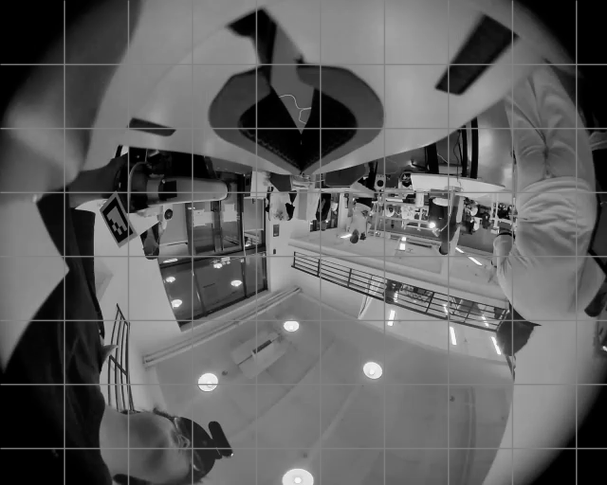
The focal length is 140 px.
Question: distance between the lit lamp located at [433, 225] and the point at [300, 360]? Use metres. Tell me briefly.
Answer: Around 5.10 m, point to point.

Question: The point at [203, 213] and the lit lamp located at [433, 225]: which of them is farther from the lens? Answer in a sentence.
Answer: The point at [203, 213] is deeper.

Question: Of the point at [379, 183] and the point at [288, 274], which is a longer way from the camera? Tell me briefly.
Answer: Probably the point at [288, 274].

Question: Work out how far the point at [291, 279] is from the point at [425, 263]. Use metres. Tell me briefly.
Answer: Looks like 5.18 m.

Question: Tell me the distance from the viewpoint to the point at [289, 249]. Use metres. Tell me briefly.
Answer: 5.94 m, roughly.

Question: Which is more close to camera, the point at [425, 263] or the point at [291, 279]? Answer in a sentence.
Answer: That would be the point at [425, 263].

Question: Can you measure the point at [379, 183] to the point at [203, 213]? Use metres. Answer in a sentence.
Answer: They're about 4.72 m apart.

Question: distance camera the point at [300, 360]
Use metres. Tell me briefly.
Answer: Approximately 3.90 m.

